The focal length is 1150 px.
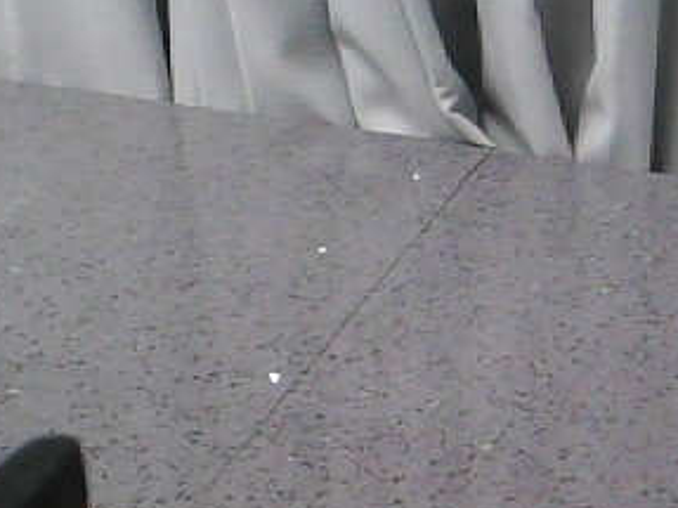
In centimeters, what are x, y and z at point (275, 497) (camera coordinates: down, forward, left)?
(7.7, 37.8, 2.0)

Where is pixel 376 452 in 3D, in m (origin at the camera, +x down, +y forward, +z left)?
(0.067, 0.395, -0.013)

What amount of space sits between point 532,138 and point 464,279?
137mm

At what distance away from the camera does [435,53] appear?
0.589 m

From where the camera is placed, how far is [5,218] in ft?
1.862

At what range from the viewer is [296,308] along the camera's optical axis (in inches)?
18.91

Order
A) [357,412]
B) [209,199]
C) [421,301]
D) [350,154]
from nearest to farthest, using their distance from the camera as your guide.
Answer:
[357,412], [421,301], [209,199], [350,154]

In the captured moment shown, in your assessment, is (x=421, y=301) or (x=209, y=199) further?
(x=209, y=199)

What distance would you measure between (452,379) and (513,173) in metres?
0.185

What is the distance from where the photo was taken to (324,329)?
1.524 ft

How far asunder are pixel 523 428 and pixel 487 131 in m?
0.250

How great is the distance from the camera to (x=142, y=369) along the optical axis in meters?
0.447

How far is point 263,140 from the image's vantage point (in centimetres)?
63.7

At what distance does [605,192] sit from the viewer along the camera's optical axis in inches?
22.05

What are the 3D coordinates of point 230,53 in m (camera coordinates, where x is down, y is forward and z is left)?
(-0.113, 0.659, 0.061)

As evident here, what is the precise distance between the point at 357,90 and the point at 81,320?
0.756ft

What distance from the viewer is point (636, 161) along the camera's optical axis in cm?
57.9

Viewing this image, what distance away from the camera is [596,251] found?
50.9 cm

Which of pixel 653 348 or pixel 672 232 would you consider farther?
pixel 672 232

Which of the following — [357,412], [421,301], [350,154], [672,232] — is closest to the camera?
[357,412]

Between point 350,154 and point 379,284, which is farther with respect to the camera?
point 350,154

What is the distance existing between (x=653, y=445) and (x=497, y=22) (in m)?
0.256

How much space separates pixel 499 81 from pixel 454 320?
17.7 cm
